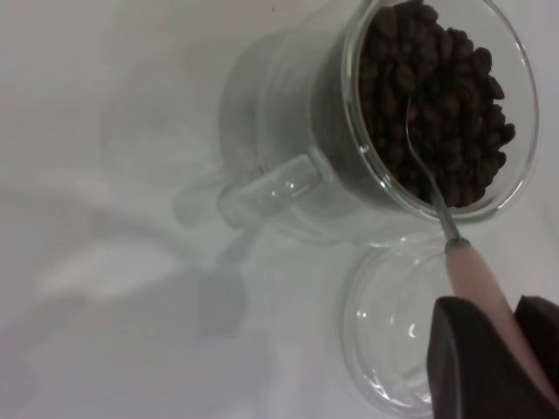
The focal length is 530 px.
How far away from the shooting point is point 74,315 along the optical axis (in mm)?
200

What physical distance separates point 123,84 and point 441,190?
130 mm

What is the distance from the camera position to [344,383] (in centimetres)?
25.0

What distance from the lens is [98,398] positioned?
20.2cm

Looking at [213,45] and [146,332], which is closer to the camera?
[146,332]

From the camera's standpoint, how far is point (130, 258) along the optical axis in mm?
210

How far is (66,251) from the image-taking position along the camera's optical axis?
200 mm

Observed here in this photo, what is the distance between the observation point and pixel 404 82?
187 mm

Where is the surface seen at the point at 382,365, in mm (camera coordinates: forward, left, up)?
(260, -47, -72)

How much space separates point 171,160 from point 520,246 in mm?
205

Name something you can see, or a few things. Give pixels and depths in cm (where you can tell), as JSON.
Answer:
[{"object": "pink handle", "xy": [475, 276]}, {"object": "beans", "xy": [437, 97], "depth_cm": 19.8}]

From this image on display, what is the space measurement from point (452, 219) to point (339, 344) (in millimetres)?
92

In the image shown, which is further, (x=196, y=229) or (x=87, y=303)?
(x=196, y=229)

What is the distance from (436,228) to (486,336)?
0.195 metres

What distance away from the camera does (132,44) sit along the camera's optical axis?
0.218 m

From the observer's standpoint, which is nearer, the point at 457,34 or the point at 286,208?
the point at 457,34

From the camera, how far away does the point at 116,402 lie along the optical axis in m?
0.205

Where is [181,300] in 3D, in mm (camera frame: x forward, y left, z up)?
(218, 42, -35)
